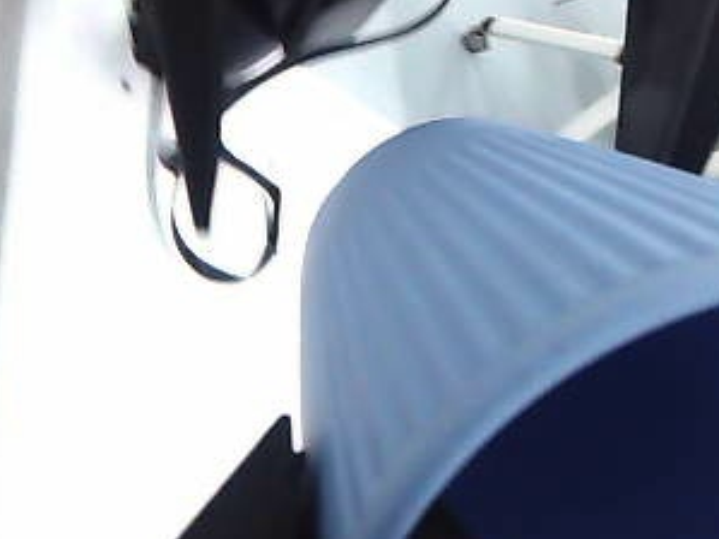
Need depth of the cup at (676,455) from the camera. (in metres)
approx. 0.168 m

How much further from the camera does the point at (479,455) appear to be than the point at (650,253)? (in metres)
approx. 0.097 m

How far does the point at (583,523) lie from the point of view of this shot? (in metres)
approx. 0.170 m

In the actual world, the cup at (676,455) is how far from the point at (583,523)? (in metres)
approx. 0.017 m

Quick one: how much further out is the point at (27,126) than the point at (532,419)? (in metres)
approx. 0.243 m

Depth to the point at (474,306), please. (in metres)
approx. 0.093 m

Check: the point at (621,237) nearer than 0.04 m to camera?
no

